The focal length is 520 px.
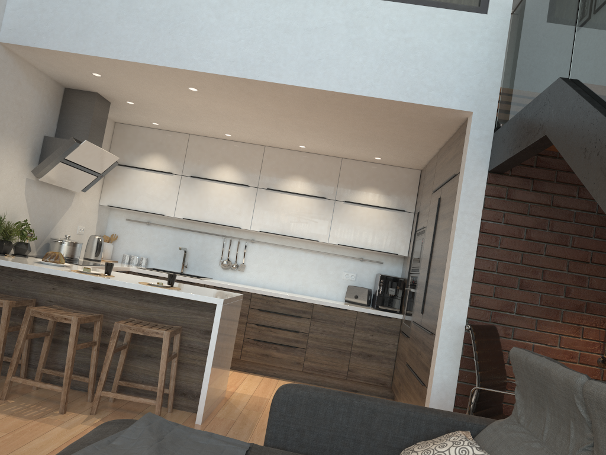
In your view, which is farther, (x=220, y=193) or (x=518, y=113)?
(x=220, y=193)

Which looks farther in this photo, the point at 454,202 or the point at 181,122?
the point at 181,122

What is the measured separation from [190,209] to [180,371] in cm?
237

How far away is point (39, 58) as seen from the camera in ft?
13.3

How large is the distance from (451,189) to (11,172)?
3.48 metres

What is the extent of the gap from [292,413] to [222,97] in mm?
2812

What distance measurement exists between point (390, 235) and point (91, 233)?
3.28m

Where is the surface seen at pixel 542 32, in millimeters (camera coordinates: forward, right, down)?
(3044, 1389, -1128)

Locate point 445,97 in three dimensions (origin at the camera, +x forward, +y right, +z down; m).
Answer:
(3.62, 0.99, -0.90)

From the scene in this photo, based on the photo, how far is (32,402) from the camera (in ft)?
11.2

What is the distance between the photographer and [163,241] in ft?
20.0

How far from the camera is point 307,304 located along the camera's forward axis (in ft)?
17.6

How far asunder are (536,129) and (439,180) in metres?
1.73

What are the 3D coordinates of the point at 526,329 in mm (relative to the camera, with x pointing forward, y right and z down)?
(3473, 1478, 672)

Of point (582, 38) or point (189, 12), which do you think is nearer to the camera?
point (582, 38)

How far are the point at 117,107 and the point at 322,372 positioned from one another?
334 cm

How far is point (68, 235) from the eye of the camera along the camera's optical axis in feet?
16.2

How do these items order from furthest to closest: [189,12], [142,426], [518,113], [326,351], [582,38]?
[326,351] > [189,12] > [518,113] > [582,38] > [142,426]

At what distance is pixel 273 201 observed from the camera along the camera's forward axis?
5.73m

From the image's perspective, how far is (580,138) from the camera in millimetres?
2195

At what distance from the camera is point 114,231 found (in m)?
6.13

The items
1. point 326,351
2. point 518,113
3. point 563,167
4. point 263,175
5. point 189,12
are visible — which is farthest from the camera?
point 263,175

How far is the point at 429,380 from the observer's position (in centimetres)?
358
